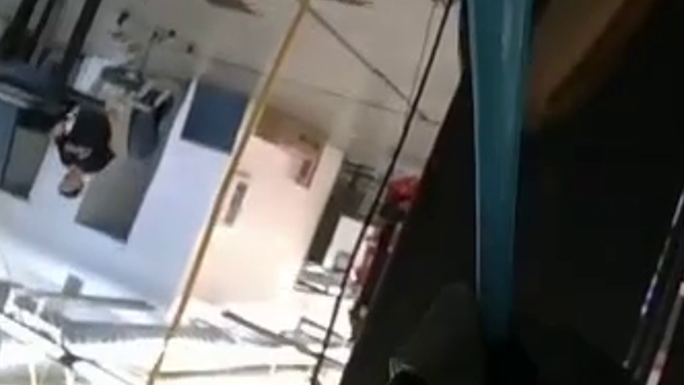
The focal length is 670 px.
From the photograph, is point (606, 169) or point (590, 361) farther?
point (606, 169)

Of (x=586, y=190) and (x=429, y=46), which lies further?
(x=429, y=46)

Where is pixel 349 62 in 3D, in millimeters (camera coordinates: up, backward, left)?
(785, -4116, -62)

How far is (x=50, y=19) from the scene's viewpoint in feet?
13.14

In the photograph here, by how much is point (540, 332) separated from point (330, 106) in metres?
4.95

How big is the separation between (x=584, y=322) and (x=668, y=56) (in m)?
0.46

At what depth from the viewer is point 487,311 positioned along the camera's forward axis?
0.09m

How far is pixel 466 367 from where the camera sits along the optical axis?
0.07 meters

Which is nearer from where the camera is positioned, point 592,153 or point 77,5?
point 592,153

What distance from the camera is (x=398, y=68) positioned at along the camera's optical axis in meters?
3.85

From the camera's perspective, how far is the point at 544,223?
108.2 centimetres

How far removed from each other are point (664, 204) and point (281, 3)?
9.373 ft

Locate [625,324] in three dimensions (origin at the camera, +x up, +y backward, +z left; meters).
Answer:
(-0.203, -0.971, -0.437)

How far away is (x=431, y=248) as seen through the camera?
121.9 centimetres

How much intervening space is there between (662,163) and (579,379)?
1.05 metres

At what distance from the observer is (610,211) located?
1.03m

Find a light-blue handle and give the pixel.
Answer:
(501, 60)

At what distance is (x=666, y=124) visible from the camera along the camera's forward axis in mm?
1011
